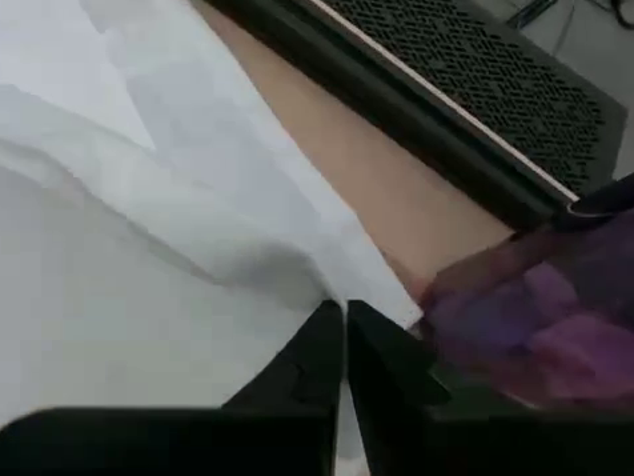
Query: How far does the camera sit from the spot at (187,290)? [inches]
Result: 6.6 in
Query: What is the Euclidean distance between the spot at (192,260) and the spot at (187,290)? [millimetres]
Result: 12 mm
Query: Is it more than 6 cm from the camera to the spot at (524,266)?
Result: Yes
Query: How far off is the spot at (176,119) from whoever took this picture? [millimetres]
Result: 182 mm
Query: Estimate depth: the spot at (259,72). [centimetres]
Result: 20.3 cm
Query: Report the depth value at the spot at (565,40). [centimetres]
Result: 162.5 cm
